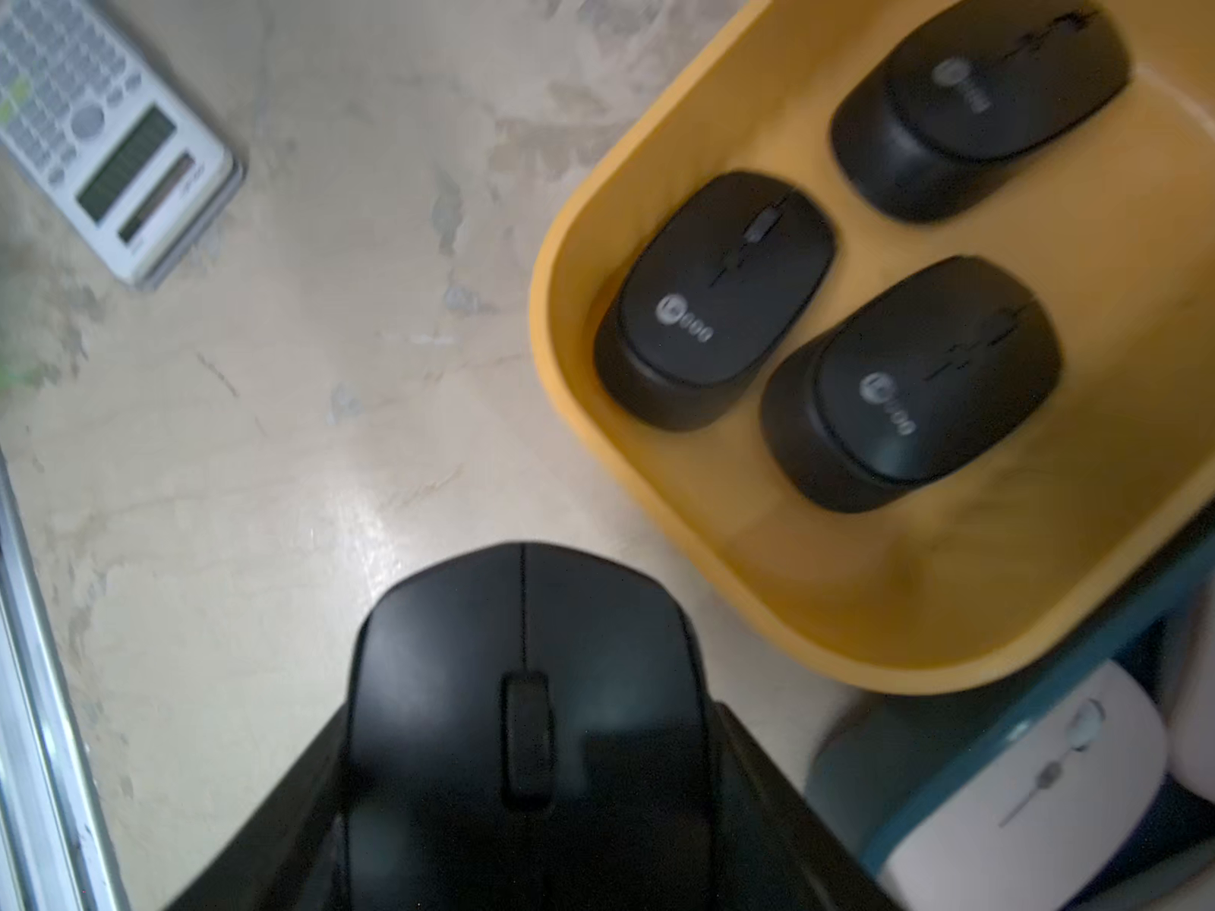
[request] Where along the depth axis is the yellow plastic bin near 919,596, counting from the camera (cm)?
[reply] The depth is 16 centimetres.
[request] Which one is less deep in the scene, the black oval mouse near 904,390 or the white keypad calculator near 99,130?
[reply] The closer one is the black oval mouse.
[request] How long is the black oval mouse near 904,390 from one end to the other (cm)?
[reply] My estimate is 9 centimetres.
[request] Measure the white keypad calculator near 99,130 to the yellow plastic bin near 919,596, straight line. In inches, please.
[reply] Around 16 inches.
